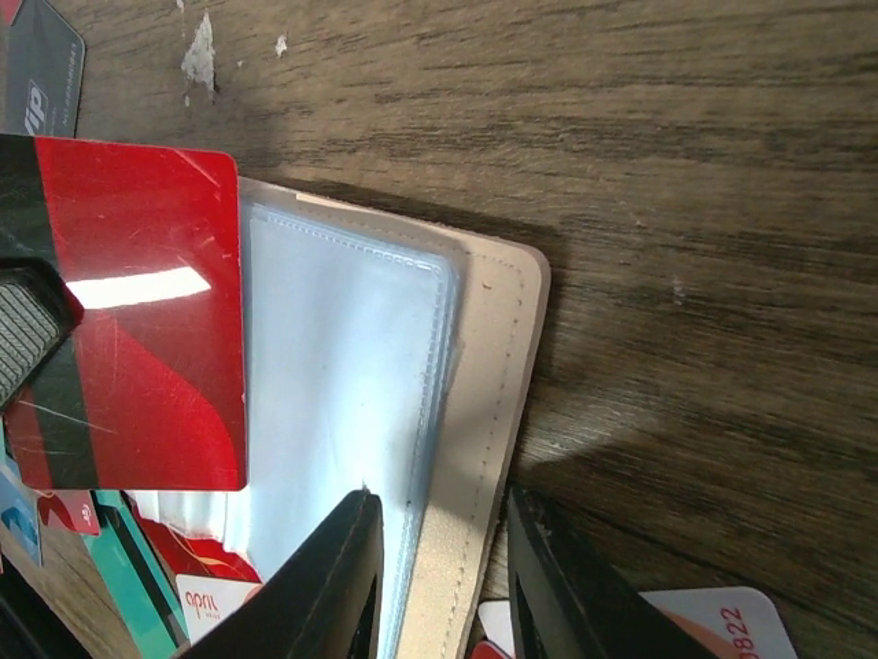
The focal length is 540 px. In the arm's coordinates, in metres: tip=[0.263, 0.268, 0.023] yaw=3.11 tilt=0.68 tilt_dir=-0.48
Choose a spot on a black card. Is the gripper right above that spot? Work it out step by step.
Black card: pixel (47, 54)
Where the gripper would land: (460, 512)
Error right in the picture ~ -0.166 m
Error up in the picture ~ 0.111 m
Picture right, in the arm's axes = (cos(yaw), sin(yaw)) = (cos(3.11), sin(3.11)) = (-1.000, 0.032)
Picture up, in the arm's axes = (-sin(yaw), cos(yaw)) = (-0.032, -1.000)
Move = error right * picture right + error up * picture up = -0.166 * (-1.000, 0.032) + 0.111 * (-0.032, -1.000) = (0.162, -0.116) m
New position = tip + move = (0.263, 0.268) + (0.162, -0.116) = (0.425, 0.152) m
Distance to move = sqrt(0.162**2 + (-0.116)**2) = 0.199 m
Lined up (within 0.02 m)? 0.199 >= 0.02, so no
